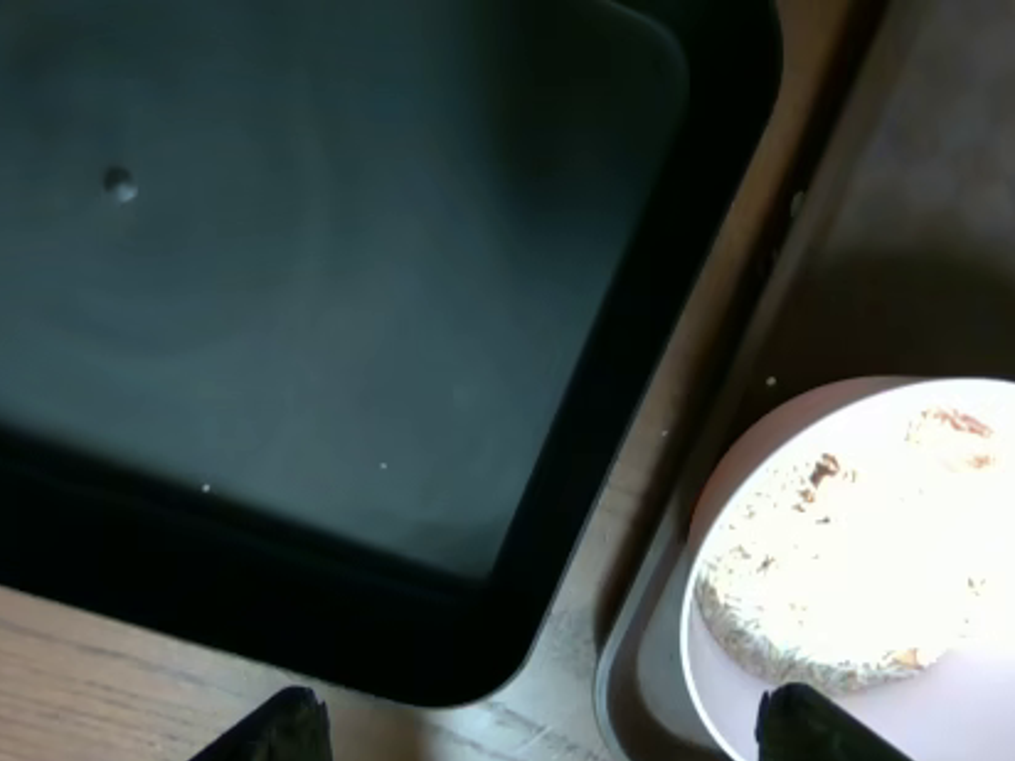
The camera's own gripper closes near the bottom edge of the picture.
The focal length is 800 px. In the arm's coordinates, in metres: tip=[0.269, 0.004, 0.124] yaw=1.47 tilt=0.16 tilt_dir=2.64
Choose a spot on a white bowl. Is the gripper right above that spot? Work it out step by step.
White bowl: pixel (989, 712)
Where the gripper would land: (506, 419)
Offset right in the image ≈ 0.137 m
Offset up in the image ≈ -0.081 m
Image right, in the arm's axes = (cos(yaw), sin(yaw)) = (cos(1.47), sin(1.47)) = (0.101, 0.995)
Image up, in the arm's axes = (-sin(yaw), cos(yaw)) = (-0.995, 0.101)
Move = offset right * image right + offset up * image up = 0.137 * (0.101, 0.995) + (-0.081) * (-0.995, 0.101) = (0.094, 0.128) m
Goal = tip + move = (0.269, 0.004) + (0.094, 0.128) = (0.363, 0.132) m
Length of the move = sqrt(0.094^2 + 0.128^2) = 0.159 m
Lined up (within 0.02 m)? 0.159 >= 0.02, so no
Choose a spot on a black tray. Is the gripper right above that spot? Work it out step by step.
Black tray: pixel (227, 405)
Where the gripper would land: (506, 419)
Offset right in the image ≈ -0.076 m
Offset up in the image ≈ 0.004 m
Image right, in the arm's axes = (cos(yaw), sin(yaw)) = (cos(1.47), sin(1.47)) = (0.101, 0.995)
Image up, in the arm's axes = (-sin(yaw), cos(yaw)) = (-0.995, 0.101)
Move = offset right * image right + offset up * image up = -0.076 * (0.101, 0.995) + 0.004 * (-0.995, 0.101) = (-0.012, -0.075) m
Goal = tip + move = (0.269, 0.004) + (-0.012, -0.075) = (0.257, -0.071) m
Length of the move = sqrt((-0.012)^2 + (-0.075)^2) = 0.076 m
Lined up (within 0.02 m)? 0.076 >= 0.02, so no
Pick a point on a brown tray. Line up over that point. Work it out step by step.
Brown tray: pixel (930, 284)
Where the gripper would land: (506, 419)
Offset right in the image ≈ 0.116 m
Offset up in the image ≈ 0.038 m
Image right, in the arm's axes = (cos(yaw), sin(yaw)) = (cos(1.47), sin(1.47)) = (0.101, 0.995)
Image up, in the arm's axes = (-sin(yaw), cos(yaw)) = (-0.995, 0.101)
Move = offset right * image right + offset up * image up = 0.116 * (0.101, 0.995) + 0.038 * (-0.995, 0.101) = (-0.026, 0.119) m
Goal = tip + move = (0.269, 0.004) + (-0.026, 0.119) = (0.243, 0.123) m
Length of the move = sqrt((-0.026)^2 + 0.119^2) = 0.122 m
Lined up to begin with (within 0.02 m)? 0.122 >= 0.02, so no
